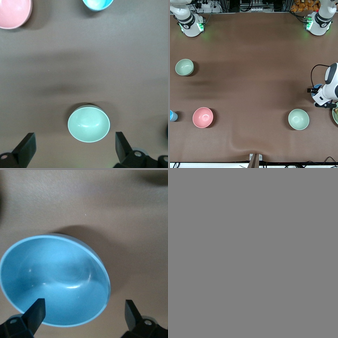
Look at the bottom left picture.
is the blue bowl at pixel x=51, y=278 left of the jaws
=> yes
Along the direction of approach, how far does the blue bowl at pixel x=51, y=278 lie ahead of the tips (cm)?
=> 4.8 centimetres
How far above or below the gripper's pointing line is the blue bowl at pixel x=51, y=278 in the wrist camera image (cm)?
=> 2.2 centimetres up
